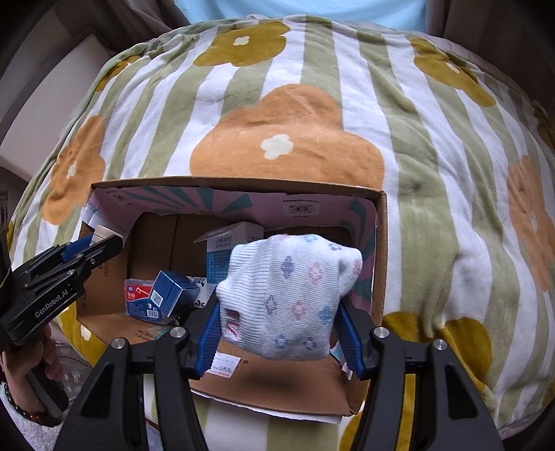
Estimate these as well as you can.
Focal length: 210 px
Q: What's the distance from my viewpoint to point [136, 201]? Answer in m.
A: 0.210 meters
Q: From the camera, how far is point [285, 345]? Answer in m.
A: 0.088 meters
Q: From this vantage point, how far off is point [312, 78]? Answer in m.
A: 0.293 meters
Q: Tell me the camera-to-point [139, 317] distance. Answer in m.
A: 0.209 meters
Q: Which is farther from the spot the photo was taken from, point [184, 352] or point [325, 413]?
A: point [325, 413]
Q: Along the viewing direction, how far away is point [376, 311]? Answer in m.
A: 0.117 meters
